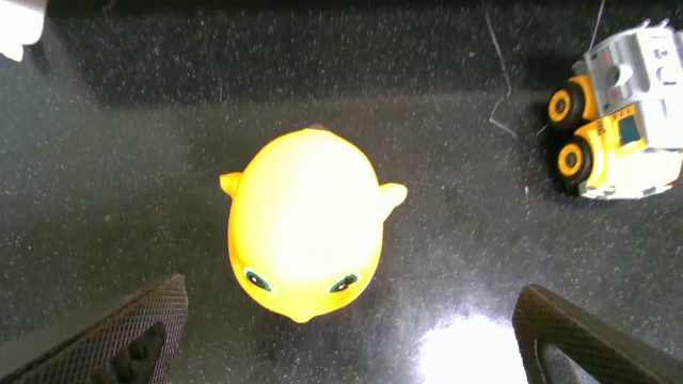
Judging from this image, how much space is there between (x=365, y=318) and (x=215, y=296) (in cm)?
10.2

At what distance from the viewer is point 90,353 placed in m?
0.07

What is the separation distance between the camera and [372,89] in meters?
0.28

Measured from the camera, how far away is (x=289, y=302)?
11.6cm

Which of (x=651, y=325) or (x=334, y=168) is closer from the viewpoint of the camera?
(x=334, y=168)

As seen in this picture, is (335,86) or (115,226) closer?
(115,226)

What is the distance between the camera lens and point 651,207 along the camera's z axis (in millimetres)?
259

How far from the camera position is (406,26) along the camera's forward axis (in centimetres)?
29.2

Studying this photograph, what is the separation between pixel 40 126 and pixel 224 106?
0.14m

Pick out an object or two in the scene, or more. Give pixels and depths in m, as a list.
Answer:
- yellow toy animal (305,229): 0.111 m
- black worktop (448,128): 0.269 m

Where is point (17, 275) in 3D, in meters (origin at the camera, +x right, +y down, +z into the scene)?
(-0.213, 0.055, 0.229)

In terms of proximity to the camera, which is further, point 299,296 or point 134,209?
point 134,209

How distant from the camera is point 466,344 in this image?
230 mm

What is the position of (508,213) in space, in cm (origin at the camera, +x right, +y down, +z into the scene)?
(12.7, 1.6, 25.3)

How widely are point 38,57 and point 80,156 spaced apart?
97mm

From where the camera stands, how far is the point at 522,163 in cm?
26.4

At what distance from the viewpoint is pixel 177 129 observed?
261mm

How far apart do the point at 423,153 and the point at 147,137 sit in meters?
0.21
